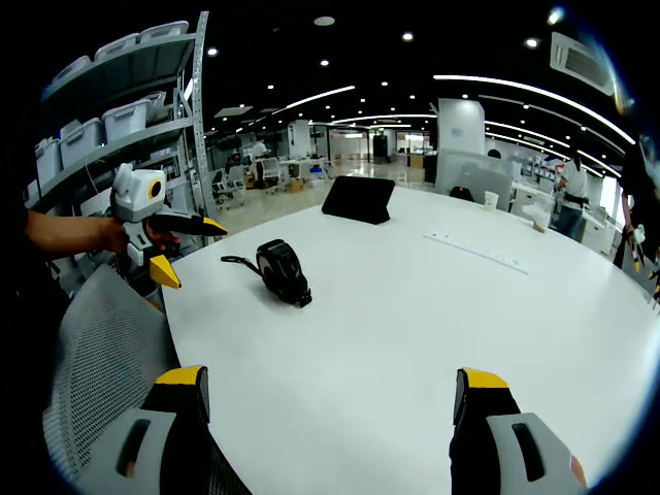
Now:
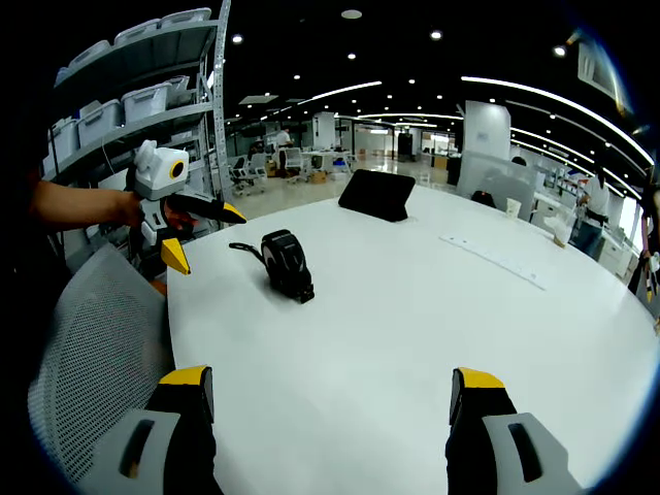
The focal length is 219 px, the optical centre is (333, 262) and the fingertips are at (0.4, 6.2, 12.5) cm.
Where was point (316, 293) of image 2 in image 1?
[312, 297]
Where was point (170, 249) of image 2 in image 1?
[159, 266]
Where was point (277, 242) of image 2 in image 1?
[273, 252]
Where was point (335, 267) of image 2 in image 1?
[328, 272]
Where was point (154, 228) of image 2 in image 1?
[140, 248]
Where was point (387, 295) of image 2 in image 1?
[379, 293]
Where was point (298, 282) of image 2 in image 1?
[295, 288]
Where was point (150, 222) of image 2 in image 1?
[135, 243]
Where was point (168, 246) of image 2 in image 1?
[157, 264]
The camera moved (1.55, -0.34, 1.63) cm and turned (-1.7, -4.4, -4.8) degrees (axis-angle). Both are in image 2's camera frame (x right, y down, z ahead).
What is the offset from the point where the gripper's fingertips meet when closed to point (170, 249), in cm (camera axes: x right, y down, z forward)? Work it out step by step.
Match in image 1: (159, 266)
Lens distortion: too large to triangulate
Depth: about 18.8 cm
Right of the camera: about -17.5 cm
Down from the camera: about -1.5 cm
Offset = (right, down, depth) - fingertips = (-17.5, -1.5, 18.8) - (0.4, 6.2, 12.5) = (-17.9, -7.7, 6.3) cm
Would the fingertips close on that exact spot? no
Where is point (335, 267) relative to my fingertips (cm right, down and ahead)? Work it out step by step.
Match in image 1: (328, 272)
Lens distortion: small
Corrected for the turn = (328, 272) rotated by (1.7, 4.4, 4.8) degrees = (344, 266)
Shift in x = 344 - 335 = 9 px, too small to triangulate
Depth: about 38.4 cm
Right of the camera: about 0.5 cm
Down from the camera: about 0.9 cm
Offset = (right, down, depth) - fingertips = (0.5, 0.9, 38.4) - (0.4, 6.2, 12.5) = (0.1, -5.3, 25.9) cm
Would the fingertips close on that exact spot? no
